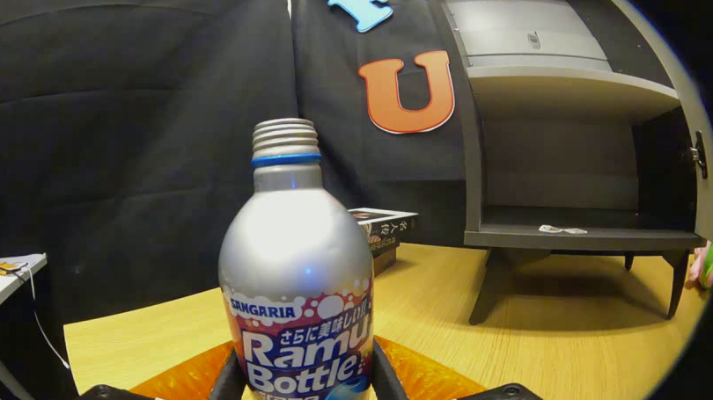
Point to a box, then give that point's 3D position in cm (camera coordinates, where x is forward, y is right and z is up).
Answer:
(385, 225), at (46.3, 4.8, -4.7)

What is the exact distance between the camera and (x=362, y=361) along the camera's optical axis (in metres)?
0.106

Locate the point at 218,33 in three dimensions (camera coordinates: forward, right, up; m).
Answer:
(0.727, -0.441, 0.671)

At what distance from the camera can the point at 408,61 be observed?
0.749 metres

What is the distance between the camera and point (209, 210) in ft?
2.480

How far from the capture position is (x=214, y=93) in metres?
0.746

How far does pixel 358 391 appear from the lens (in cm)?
10.5

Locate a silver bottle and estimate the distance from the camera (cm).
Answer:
(297, 287), 8.6 cm

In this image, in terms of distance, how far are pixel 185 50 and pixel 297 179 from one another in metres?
0.929

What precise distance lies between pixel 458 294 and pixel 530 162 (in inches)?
12.18

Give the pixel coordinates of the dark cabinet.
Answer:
(574, 163)

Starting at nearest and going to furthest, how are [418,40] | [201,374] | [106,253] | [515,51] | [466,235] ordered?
1. [201,374]
2. [466,235]
3. [515,51]
4. [106,253]
5. [418,40]

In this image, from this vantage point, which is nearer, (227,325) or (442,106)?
(227,325)

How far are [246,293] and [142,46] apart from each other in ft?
3.135

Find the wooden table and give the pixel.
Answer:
[547, 348]

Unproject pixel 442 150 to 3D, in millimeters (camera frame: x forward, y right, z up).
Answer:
(706, 227, 147)

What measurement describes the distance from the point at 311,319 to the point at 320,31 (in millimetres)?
1135

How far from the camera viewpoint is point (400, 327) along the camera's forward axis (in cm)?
33.1

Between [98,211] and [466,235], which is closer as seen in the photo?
[466,235]

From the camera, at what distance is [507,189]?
0.492m

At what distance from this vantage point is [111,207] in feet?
1.815
